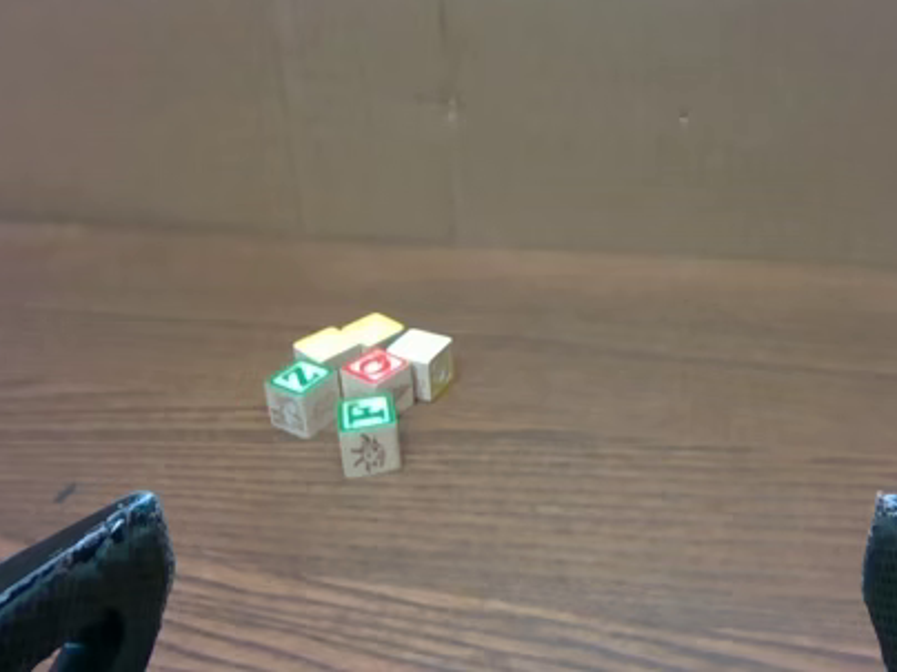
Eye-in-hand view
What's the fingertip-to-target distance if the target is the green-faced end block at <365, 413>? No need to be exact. approximately 0.30 m
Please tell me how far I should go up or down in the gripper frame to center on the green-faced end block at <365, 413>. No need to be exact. down: 0.15 m
